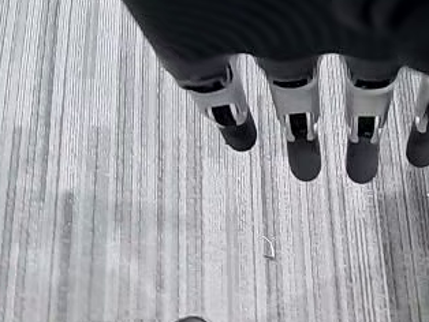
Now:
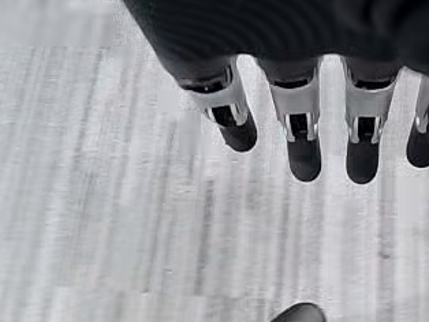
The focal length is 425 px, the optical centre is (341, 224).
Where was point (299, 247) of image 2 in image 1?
[182, 245]
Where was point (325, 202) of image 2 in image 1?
[206, 198]
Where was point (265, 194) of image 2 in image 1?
[140, 194]
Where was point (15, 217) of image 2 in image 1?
out of view
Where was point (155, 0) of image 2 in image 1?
on the gripper
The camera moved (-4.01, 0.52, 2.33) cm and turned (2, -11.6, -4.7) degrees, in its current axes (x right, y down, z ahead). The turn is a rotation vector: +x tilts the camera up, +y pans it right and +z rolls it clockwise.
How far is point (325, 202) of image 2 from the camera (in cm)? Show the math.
In image 1: (206, 198)
Lens distortion: small
Without the rotation = (206, 198) rotated by (-2, 11.6, 4.7) degrees = (298, 207)
Parallax in x = 298 - 325 = -27 px
Pixels from centre = 298 - 341 = -43 px
Depth = (focal length * move right - pixels from centre * move ahead) / parallax = (425 * (-4.01) - (-43) * 2.33) / (-27) = (-1704.25 - (-100.19)) / (-27) = -1604.06 / (-27) = 59.4 cm
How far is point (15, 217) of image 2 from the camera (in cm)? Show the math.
In image 1: out of view, so can't triangulate
Estimated depth ~ 60.6 cm
